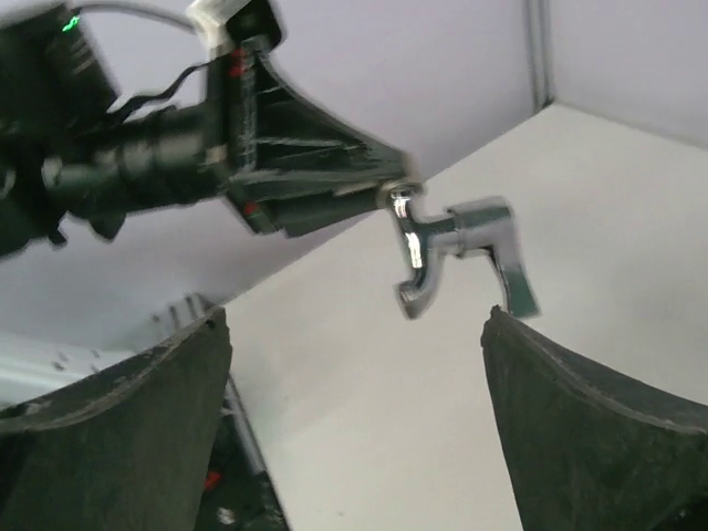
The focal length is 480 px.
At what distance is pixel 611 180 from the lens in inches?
25.45

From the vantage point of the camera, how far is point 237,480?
493mm

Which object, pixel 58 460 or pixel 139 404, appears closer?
pixel 58 460

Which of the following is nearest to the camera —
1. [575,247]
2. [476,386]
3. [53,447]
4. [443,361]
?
[53,447]

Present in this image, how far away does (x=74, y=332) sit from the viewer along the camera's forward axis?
0.730m

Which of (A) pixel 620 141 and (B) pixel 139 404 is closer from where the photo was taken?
(B) pixel 139 404

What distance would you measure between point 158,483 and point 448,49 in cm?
83.1

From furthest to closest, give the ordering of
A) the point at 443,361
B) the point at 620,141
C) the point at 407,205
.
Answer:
the point at 620,141 > the point at 443,361 > the point at 407,205

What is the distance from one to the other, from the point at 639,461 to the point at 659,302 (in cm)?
51.3

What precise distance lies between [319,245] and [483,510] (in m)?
0.458

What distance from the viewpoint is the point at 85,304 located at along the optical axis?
0.719 metres

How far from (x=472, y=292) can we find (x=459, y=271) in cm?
4.1

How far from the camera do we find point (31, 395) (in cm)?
41.1

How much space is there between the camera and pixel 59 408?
3.01 inches

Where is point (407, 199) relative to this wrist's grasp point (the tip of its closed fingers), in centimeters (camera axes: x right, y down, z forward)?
(2.8, -5.2, 10.6)

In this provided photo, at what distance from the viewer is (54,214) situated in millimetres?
287

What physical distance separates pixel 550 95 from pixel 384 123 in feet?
0.998

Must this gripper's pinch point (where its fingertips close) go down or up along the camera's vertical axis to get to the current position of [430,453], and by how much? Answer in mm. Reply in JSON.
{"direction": "down", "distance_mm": 162}

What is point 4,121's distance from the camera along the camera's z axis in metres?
0.245

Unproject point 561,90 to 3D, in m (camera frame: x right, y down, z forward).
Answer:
(0.355, -0.300, 0.805)

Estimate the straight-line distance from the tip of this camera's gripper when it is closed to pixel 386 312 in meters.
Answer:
0.454

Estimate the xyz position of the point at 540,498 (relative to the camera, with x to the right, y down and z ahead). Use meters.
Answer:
(0.040, 0.050, 0.101)

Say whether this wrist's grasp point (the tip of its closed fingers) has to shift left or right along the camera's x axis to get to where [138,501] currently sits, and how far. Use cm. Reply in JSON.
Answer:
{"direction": "left", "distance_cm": 4.0}

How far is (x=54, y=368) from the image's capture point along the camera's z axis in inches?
16.63

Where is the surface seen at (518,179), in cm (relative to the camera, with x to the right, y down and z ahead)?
(24.6, -12.8, 70.9)

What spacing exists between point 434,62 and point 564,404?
31.48 inches
